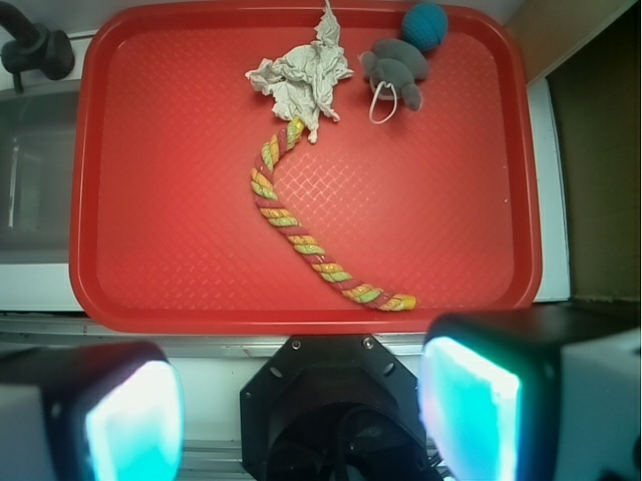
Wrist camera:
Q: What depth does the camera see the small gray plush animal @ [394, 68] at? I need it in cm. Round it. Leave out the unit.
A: 26
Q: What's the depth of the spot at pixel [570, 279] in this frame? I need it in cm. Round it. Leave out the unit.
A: 30
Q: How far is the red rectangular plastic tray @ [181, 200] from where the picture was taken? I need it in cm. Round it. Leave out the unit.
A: 29
